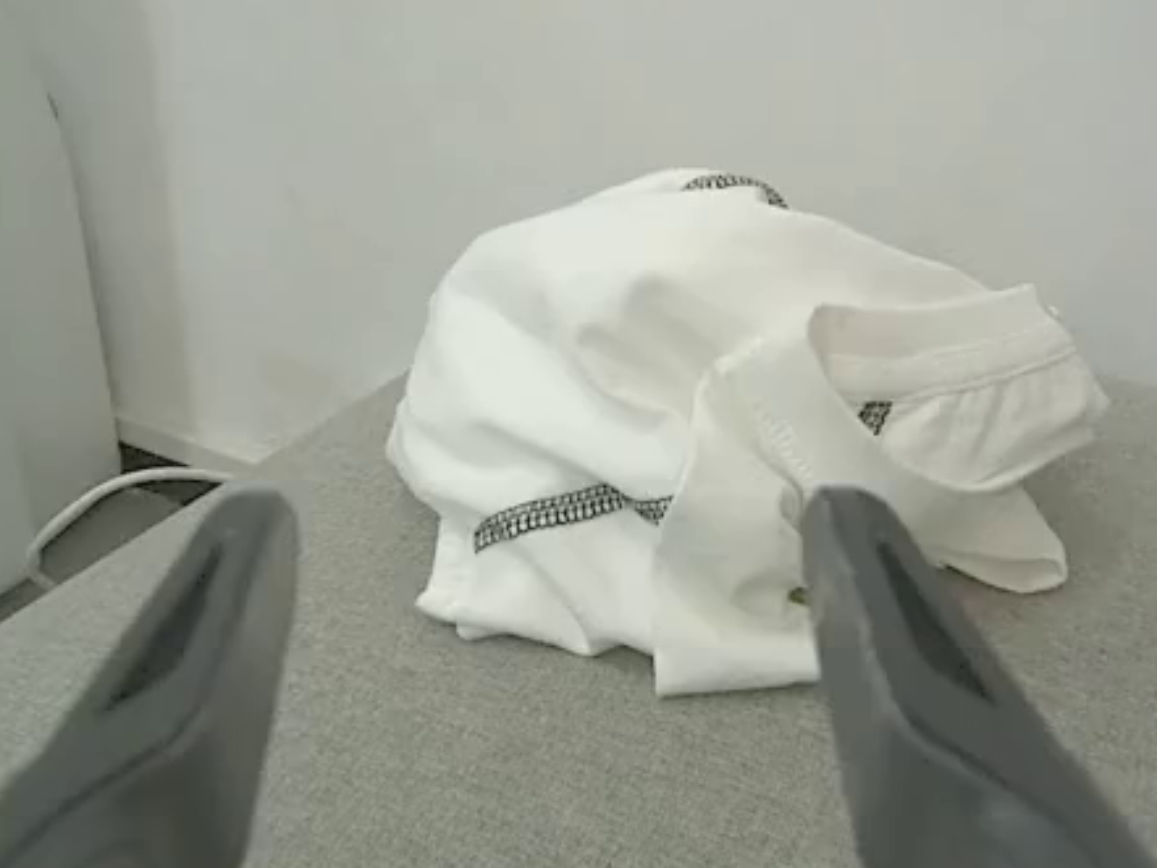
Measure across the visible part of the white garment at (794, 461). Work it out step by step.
Real size ≈ 19.1 cm
Edge pixels: (418, 351), (1055, 538)
Size in the image = √((1055 - 418)² + (538 - 351)²) = 664 px
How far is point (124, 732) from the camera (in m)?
0.079
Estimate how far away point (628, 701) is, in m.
0.325
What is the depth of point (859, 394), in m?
0.319
